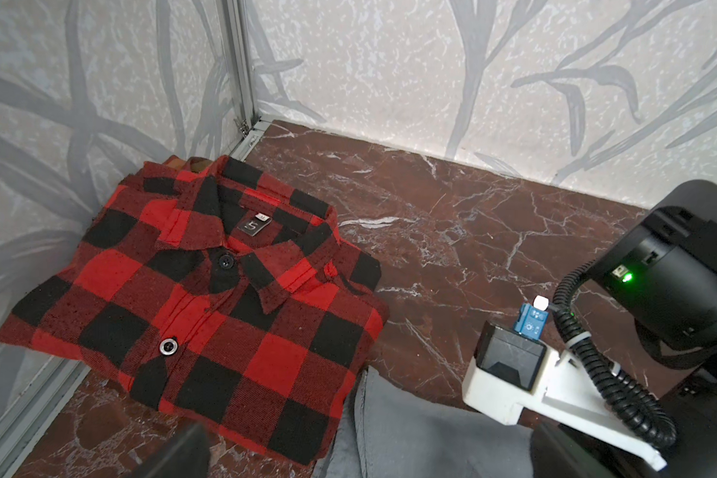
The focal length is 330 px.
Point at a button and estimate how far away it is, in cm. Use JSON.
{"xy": [170, 345], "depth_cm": 25.3}
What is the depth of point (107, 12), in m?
0.34
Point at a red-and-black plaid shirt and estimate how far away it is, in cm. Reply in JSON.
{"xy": [231, 325], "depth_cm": 27.4}
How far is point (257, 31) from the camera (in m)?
0.53
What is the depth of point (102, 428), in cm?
27.7
